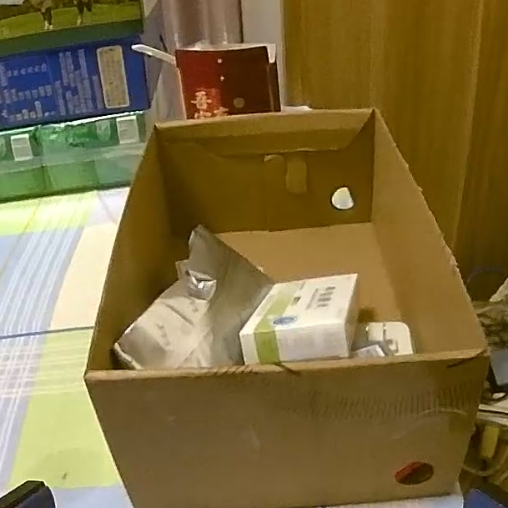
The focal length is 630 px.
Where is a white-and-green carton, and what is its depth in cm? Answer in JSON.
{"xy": [304, 321], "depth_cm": 41.4}
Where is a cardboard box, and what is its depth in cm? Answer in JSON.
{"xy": [287, 430], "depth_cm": 34.2}
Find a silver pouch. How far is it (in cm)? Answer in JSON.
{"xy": [191, 317], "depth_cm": 40.4}
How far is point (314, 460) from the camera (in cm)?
36.2
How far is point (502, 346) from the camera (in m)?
0.885
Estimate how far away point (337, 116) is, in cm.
55.4
